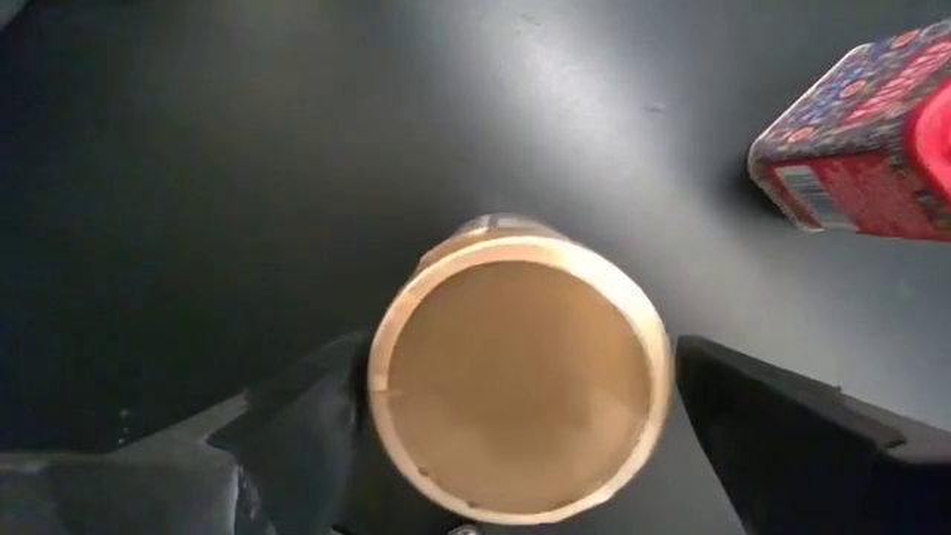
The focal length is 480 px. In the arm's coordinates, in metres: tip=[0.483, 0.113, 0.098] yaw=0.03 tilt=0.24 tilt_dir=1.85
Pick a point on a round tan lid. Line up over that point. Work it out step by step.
Round tan lid: at (517, 390)
Spot straight below the gripper: (524, 352)
Error right in the image ≈ -0.001 m
Error up in the image ≈ -0.001 m
Image right, in the arm's axes = (cos(yaw), sin(yaw)) = (cos(0.03), sin(0.03)) = (1.000, 0.030)
Image up, in the arm's axes = (-sin(yaw), cos(yaw)) = (-0.030, 1.000)
Move = error right × image right + error up × image up = -0.001 × (1.000, 0.030) + (-0.001) × (-0.030, 1.000) = (-0.001, -0.001) m
Goal = tip + move = (0.483, 0.113) + (-0.001, -0.001) = (0.482, 0.112) m
Length of the move = √((-0.001)² + (-0.001)²) = 0.001 m
Lined up before the move (within 0.02 m)? 0.001 < 0.02, so yes
